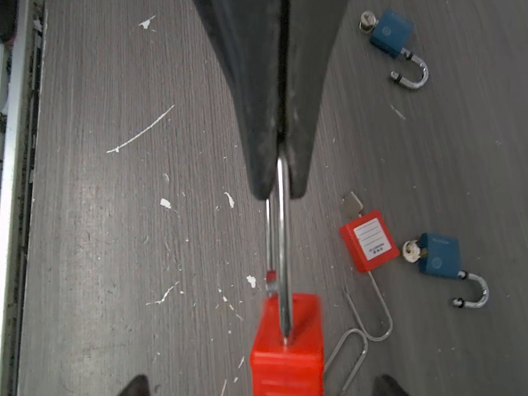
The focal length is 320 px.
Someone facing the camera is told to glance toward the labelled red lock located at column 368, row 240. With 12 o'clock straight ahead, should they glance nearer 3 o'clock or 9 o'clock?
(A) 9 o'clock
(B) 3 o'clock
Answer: A
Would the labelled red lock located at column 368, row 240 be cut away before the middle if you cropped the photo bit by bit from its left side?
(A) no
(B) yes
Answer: A
